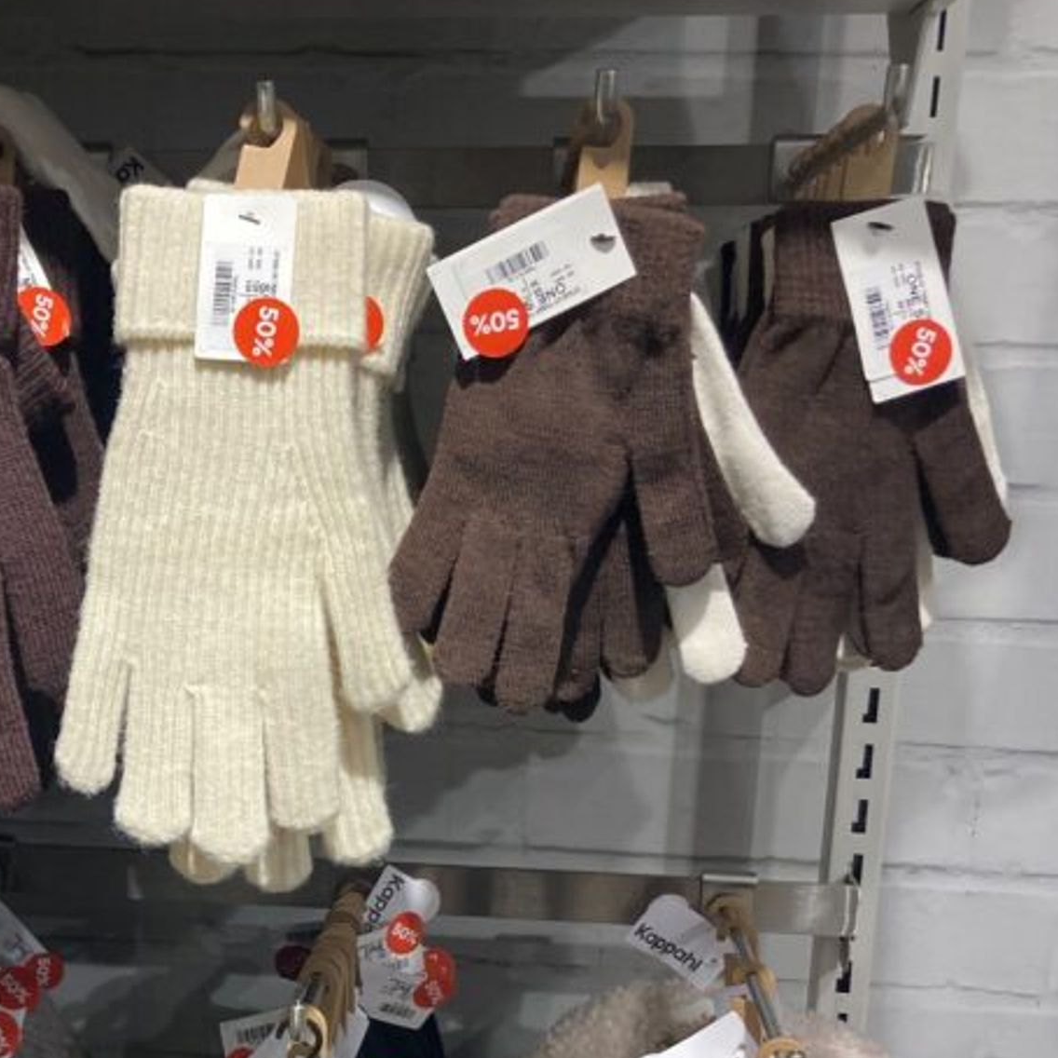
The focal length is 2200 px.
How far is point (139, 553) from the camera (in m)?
0.794
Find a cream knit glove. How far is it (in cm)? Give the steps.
Position in the image: (229, 553)
Endpoints: (215, 858), (301, 196)
Span in the image = √((301 − 215)² + (858 − 196)²) = 668 px
Actual span ≈ 24.1 cm
Depth = focal length × actual span / span in the image = 2200 × 24.1 / 668 = 79.4 cm
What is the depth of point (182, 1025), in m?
1.197
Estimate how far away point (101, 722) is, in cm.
79.7
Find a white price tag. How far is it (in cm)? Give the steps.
Position in the image: (899, 300)
Endpoints: (877, 210), (918, 391)
Span in the image = √((918 − 877)² + (391 − 210)²) = 186 px
Actual span ≈ 6.8 cm
Depth = focal length × actual span / span in the image = 2200 × 6.8 / 186 = 80.4 cm
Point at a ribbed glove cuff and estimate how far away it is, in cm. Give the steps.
Position in the image: (179, 266)
Endpoints: (117, 262), (362, 272)
Span in the image = √((362 − 117)² + (272 − 262)²) = 245 px
Actual span ≈ 8.7 cm
Depth = focal length × actual span / span in the image = 2200 × 8.7 / 245 = 78.1 cm
